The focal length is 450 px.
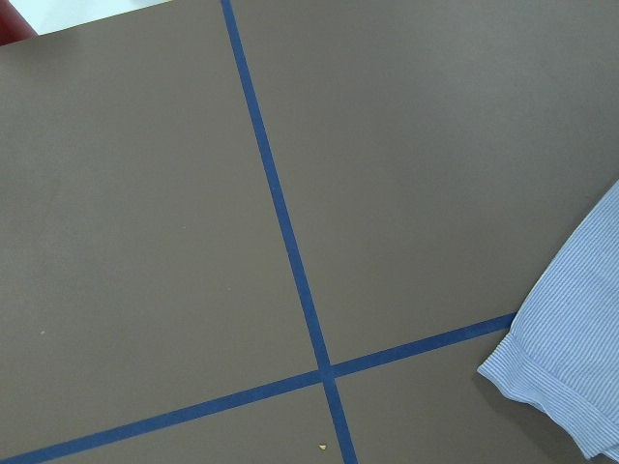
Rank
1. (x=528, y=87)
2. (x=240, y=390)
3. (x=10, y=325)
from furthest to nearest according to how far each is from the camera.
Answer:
(x=528, y=87)
(x=10, y=325)
(x=240, y=390)

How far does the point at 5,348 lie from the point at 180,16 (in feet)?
1.153

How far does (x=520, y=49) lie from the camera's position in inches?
17.07

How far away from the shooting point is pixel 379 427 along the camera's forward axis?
0.340 m

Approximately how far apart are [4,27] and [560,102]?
0.571 metres

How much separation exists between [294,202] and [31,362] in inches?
9.96

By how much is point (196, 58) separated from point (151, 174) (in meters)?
0.129

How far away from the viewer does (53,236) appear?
0.397 m

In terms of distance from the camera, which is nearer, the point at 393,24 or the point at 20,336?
the point at 20,336

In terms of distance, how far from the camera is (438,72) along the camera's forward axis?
1.410ft

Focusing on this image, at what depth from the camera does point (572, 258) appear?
368 millimetres

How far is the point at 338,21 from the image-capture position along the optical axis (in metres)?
0.452

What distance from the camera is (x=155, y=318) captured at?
0.371 m

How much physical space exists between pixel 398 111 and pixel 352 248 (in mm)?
140

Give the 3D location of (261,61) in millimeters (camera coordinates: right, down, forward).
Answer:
(-47, -170, 442)

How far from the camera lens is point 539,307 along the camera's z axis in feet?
1.173

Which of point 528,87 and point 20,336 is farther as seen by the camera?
point 528,87

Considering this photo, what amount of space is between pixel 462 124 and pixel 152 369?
1.125ft

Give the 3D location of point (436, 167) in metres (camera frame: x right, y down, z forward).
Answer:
(0.113, -0.060, 0.401)

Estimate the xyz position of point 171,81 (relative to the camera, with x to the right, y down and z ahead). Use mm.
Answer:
(-135, -149, 439)

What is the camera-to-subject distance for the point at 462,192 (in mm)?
393

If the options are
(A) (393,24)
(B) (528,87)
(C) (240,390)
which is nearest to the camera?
(C) (240,390)

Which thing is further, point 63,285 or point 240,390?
point 63,285
